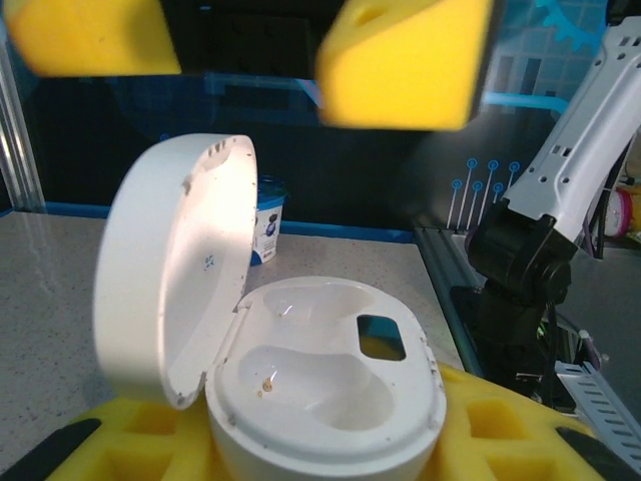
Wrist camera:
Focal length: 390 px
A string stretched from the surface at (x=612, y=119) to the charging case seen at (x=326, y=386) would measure 0.389 meters.
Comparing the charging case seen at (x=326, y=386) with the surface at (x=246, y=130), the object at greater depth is the surface at (x=246, y=130).
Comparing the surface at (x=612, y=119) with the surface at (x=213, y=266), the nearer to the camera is the surface at (x=213, y=266).
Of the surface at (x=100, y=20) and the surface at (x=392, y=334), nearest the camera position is the surface at (x=392, y=334).
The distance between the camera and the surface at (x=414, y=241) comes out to 0.697 meters.
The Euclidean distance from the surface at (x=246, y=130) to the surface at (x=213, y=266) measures 0.621 meters.
